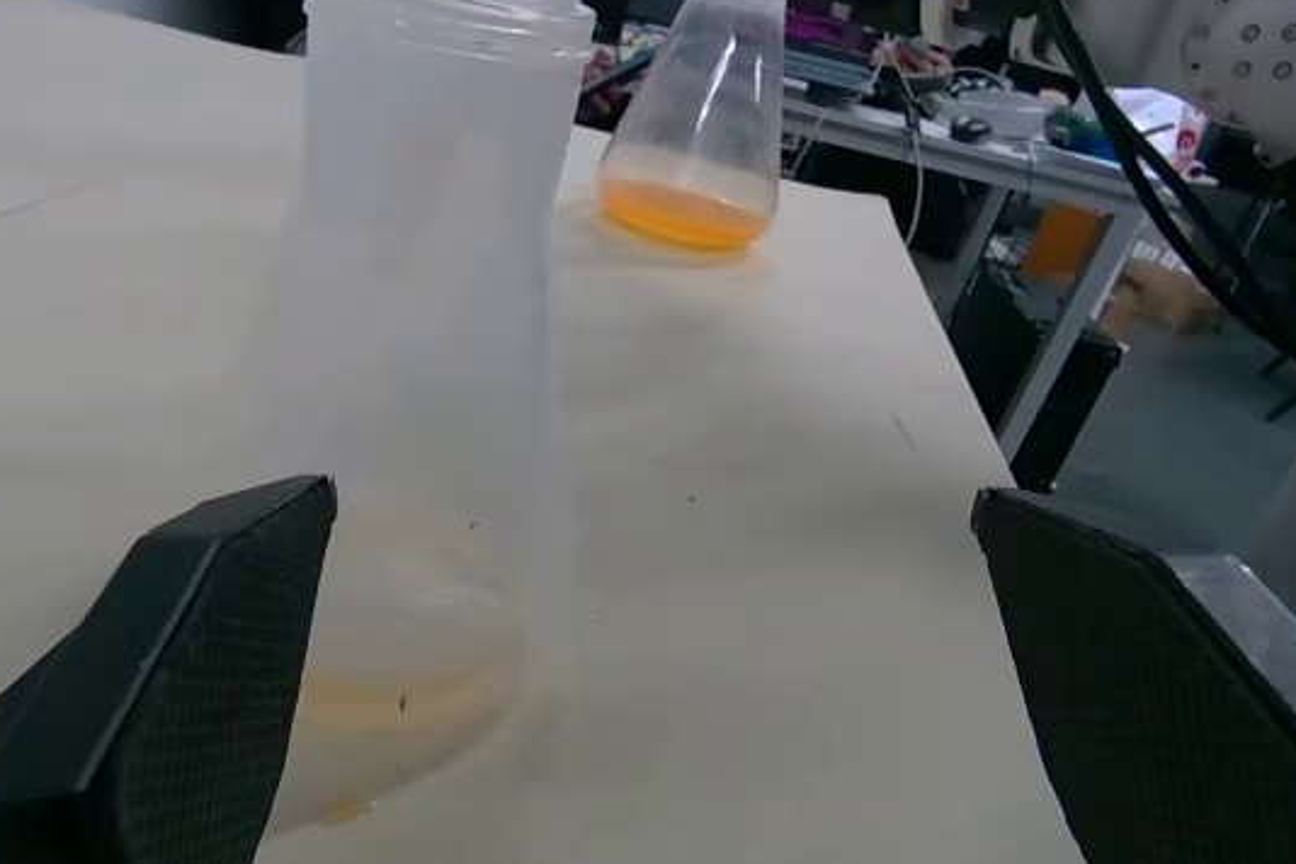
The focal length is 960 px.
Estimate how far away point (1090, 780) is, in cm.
7.9
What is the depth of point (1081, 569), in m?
0.082
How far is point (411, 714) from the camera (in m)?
0.216
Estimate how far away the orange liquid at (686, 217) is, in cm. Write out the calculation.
True size ≈ 9.2 cm
Opposite edges: (599, 196), (757, 235)
Apparent size = √((757 − 599)² + (235 − 196)²) = 163 px
Distance from the camera = focal length × true size / apparent size = 960 × 9.2 / 163 = 54.2 cm
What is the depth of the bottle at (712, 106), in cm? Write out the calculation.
True size ≈ 8.0 cm
Opposite edges: (648, 75), (779, 139)
Apparent size = √((779 − 648)² + (139 − 75)²) = 146 px
Distance from the camera = focal length × true size / apparent size = 960 × 8.0 / 146 = 52.6 cm
